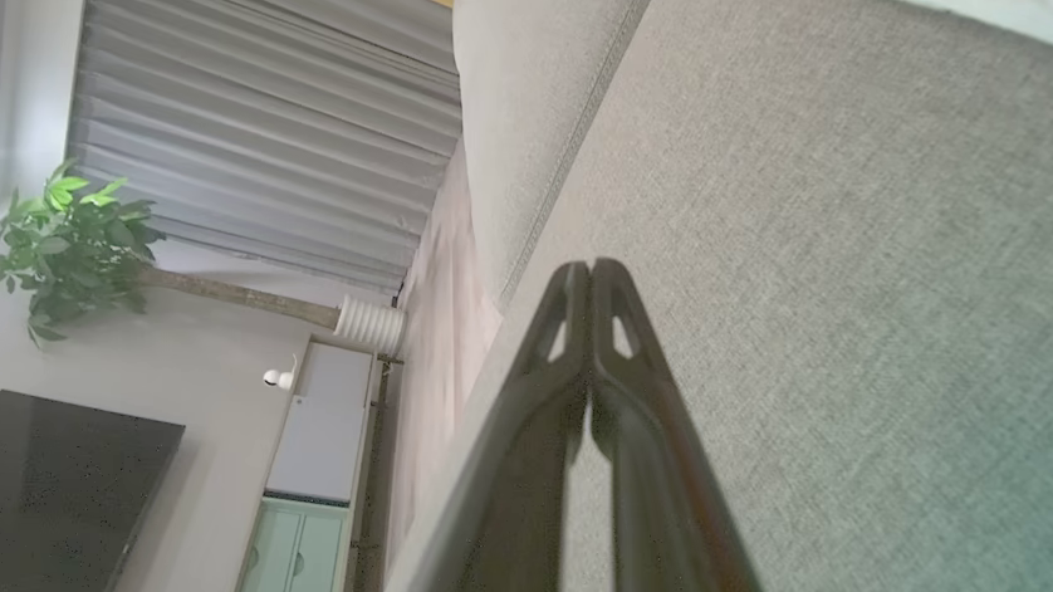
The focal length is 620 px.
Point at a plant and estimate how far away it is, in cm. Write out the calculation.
Pixel: (77, 239)
Endpoints: (49, 179), (95, 309)
Span in pixels = √((95 - 49)² + (309 - 179)²) = 138 px
Actual span ≈ 68.1 cm
Depth = focal length · actual span / span in pixels = 620 · 68.1 / 138 = 306.0 cm
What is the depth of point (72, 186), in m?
3.050
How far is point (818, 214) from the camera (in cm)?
17.1
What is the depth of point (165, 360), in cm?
299.7
